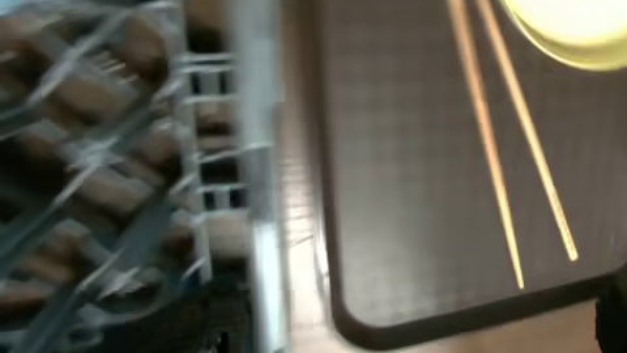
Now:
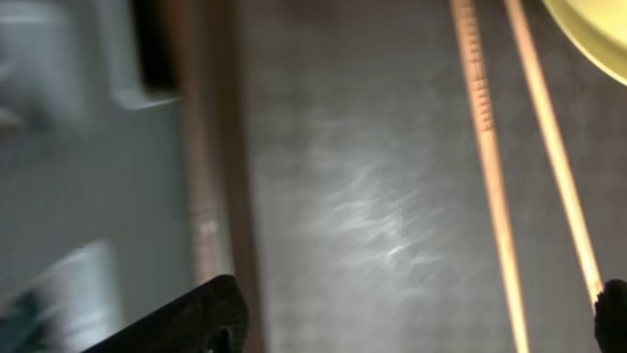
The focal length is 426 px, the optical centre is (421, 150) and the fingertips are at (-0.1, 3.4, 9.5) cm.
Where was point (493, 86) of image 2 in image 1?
[482, 72]
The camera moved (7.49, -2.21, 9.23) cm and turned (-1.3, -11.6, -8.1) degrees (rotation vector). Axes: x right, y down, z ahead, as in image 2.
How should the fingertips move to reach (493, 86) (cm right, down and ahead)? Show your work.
In image 1: (482, 72)
Lens distortion: small
With the camera's turn undone = (482, 72) rotated by (1.3, 11.6, 8.1) degrees = (586, 74)
Parallax in x = 586 - 493 = 93 px
Pixels from centre = 586 - 421 = 165 px
Depth = (focal length · move right - pixels from centre · move ahead) / parallax = (426 · 7.49 - 165 · 9.23) / 93 = (3190.74 - 1522.95) / 93 = 1667.79 / 93 = 17.9 cm
Right of the camera = (x - centre x) · depth / focal length = (493 - 421) · 17.9 / 426 = 3.0 cm
Down from the camera = (y - centre y) · depth / focal length = (86 - 150) · 17.9 / 426 = -2.7 cm
From the fingertips = (right, down, depth) - fingertips = (3.0, -2.7, 17.9) - (-0.1, 3.4, 9.5) = (3.1, -6.1, 8.4) cm
Between the fingers? no
